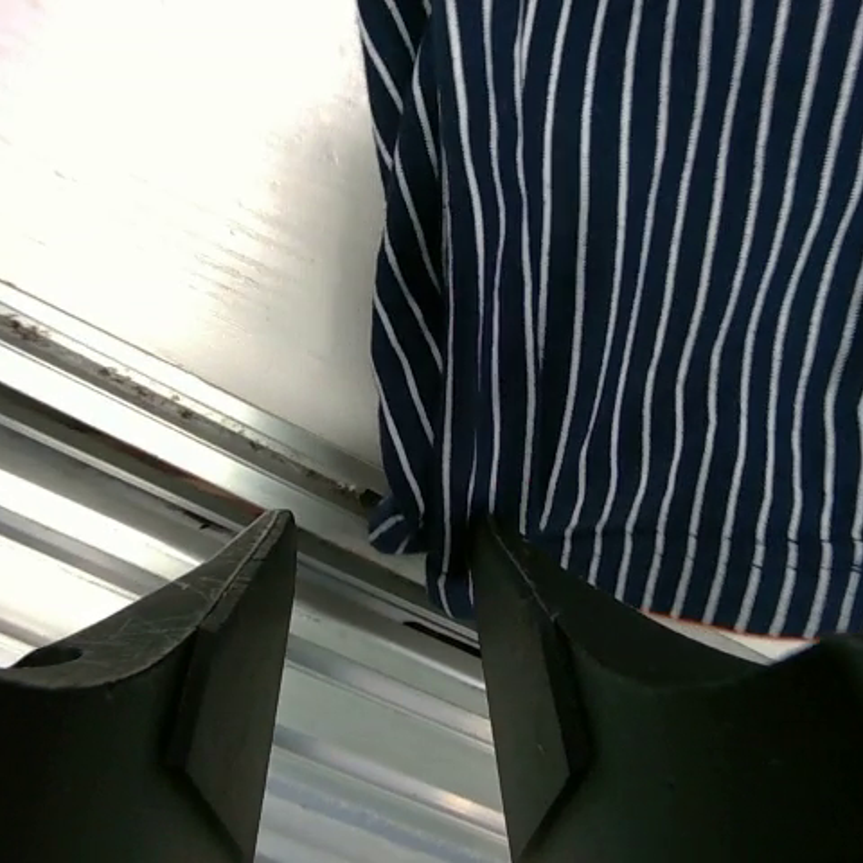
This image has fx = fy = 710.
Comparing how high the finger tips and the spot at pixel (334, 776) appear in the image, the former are higher.
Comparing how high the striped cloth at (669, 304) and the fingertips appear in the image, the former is higher.
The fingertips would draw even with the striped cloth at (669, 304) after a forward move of 3 cm.
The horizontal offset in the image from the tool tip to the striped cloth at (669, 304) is 6 cm right.
